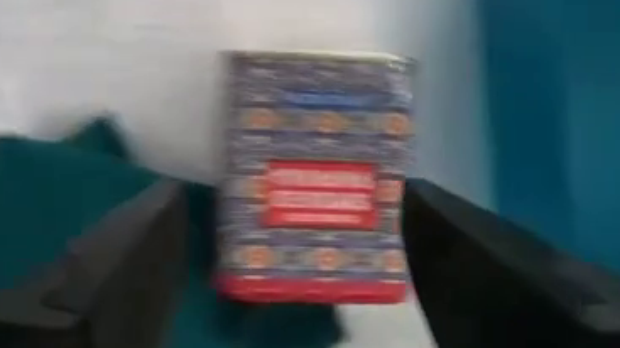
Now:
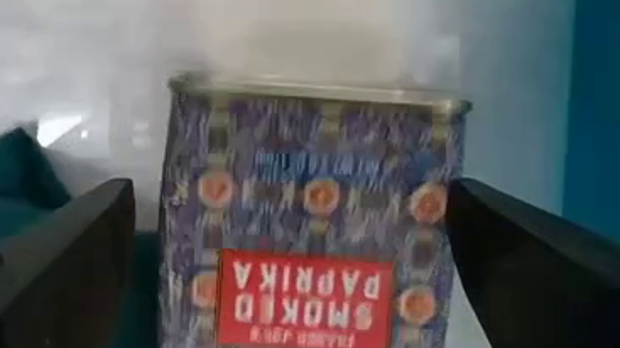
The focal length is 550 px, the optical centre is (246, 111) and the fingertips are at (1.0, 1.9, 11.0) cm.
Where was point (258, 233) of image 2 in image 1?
[290, 147]
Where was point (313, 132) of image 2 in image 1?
[319, 80]
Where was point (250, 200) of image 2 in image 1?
[284, 125]
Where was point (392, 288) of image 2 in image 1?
[377, 181]
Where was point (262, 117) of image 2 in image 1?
[287, 71]
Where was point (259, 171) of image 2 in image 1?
[288, 106]
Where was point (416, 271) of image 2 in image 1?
[390, 168]
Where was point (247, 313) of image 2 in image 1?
[286, 202]
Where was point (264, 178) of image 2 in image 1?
[291, 110]
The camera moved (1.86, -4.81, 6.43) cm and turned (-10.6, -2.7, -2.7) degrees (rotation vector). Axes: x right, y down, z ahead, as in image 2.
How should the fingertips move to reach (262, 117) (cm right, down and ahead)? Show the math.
Same point in image 1: (287, 71)
Lens distortion: small
With the camera's turn undone = (287, 71) rotated by (10.6, 2.7, 2.7) degrees = (319, -32)
Disparity in y = -32 - 117 = -149 px
Pixels from centre = -32 - 111 = -143 px
Depth = (focal length · move down - pixels from centre · move ahead) / disparity = (550 · (-4.81) - (-143) · 6.43) / (-149) = (-2645.5 - (-919.49)) / (-149) = -1726.01 / (-149) = 11.6 cm
Right of the camera = (x - centre x) · depth / focal length = (262 - 246) · 11.6 / 550 = 0.3 cm
Down from the camera = (y - centre y) · depth / focal length = (117 - 111) · 11.6 / 550 = 0.1 cm
Offset = (right, down, depth) - fingertips = (0.3, 0.1, 11.6) - (1.0, 1.9, 11.0) = (-0.7, -1.8, 0.6) cm
Is that point where the fingertips would close? maybe
